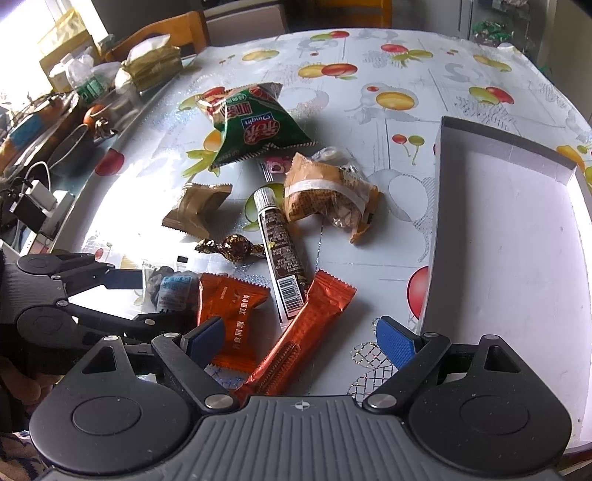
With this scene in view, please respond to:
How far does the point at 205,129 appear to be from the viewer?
1.188 ft

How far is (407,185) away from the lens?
25.2 centimetres

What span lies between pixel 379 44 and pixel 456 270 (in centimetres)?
51.0

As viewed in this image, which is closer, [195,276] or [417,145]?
[195,276]

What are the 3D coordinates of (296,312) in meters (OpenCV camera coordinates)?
(-0.005, 0.044, 0.203)

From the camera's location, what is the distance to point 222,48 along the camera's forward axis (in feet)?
1.840

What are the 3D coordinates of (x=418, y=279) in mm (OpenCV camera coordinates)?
(92, 21, 207)

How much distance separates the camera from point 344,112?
324 mm

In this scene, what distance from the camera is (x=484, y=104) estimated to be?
11.85 inches

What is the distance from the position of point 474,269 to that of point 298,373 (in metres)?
0.164

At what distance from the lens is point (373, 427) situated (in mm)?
47

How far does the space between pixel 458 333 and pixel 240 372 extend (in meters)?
0.168

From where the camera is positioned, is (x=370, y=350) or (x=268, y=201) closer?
(x=370, y=350)

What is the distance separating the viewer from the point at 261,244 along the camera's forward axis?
24.9 cm

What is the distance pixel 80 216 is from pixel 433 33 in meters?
0.825

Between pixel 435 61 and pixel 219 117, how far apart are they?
1.363ft

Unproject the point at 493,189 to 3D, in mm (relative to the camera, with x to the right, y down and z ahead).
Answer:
(196, -66, 228)

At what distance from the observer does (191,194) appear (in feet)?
0.815

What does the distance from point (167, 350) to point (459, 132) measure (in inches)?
12.51

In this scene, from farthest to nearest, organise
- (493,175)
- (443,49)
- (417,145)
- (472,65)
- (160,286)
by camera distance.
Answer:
(443,49) > (472,65) > (417,145) > (493,175) > (160,286)

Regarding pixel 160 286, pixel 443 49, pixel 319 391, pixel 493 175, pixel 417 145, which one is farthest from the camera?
pixel 443 49

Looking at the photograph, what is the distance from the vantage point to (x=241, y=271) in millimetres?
238

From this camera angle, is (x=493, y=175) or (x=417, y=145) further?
(x=417, y=145)
